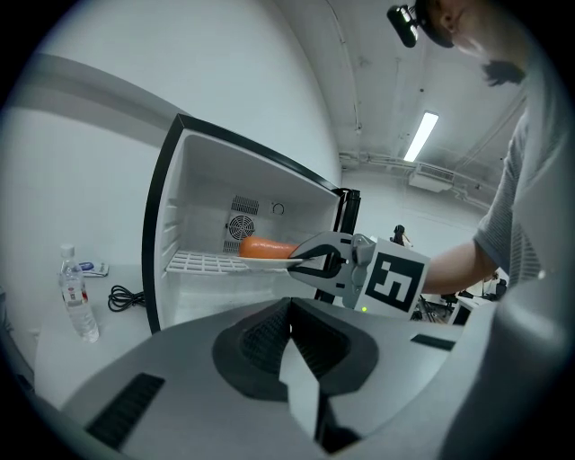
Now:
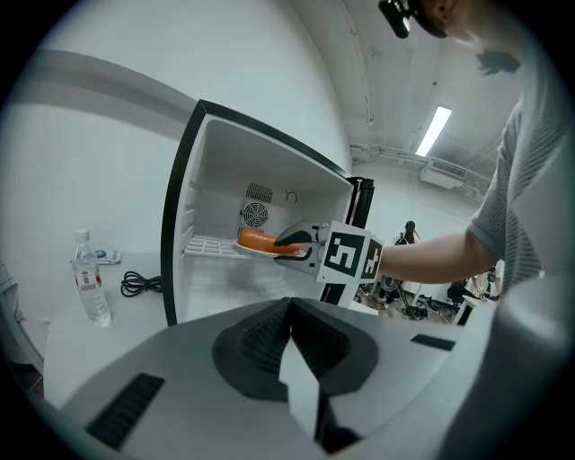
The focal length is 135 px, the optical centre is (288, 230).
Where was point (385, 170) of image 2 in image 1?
[374, 176]
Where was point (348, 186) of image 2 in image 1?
[334, 198]
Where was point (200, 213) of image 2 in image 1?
[184, 228]
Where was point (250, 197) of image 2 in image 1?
[235, 209]
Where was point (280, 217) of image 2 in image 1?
[267, 230]
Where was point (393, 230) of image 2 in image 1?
[384, 235]
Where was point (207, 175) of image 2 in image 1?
[191, 188]
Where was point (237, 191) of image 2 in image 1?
[222, 204]
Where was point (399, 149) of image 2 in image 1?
[387, 156]
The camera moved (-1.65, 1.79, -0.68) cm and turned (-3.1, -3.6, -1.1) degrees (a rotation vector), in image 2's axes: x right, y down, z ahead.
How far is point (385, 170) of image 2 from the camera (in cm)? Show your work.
In image 1: (374, 176)
Lens distortion: too large to triangulate
Depth ≈ 293.6 cm
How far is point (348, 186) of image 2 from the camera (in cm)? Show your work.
In image 1: (334, 198)
Lens distortion: small
Without the rotation = (334, 198) rotated by (3.1, 3.6, 1.1) degrees = (345, 190)
Parallax in y = 190 - 186 = 4 px, too small to triangulate
Depth ≈ 35.5 cm
